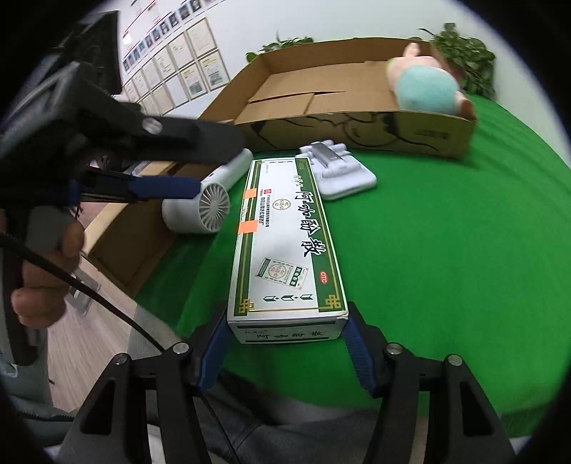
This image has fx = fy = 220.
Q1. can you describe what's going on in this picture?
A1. a gripper with dark jaws is positioned around a long white and green box with chinese characters on it, resting on a green table. behind it are a couple of white items, a cardboard box and a pink and teal plush-looking thing. there are leafy plants in the background and sheets of paper on the wall, and a hand is visible on the left.

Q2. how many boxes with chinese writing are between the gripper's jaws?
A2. just one

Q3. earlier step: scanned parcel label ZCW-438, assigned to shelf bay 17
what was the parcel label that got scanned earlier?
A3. ZCW-438

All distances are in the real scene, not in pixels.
Q4. Can you measure pixel column 301, row 197 to pixel column 439, row 311?
A4. 132 millimeters

Q5. Roughly how far is the green worktop at column 446, row 250 from pixel column 250, row 326 in the actual scene?
A5. 155 millimeters

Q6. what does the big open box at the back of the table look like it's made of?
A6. cardboard

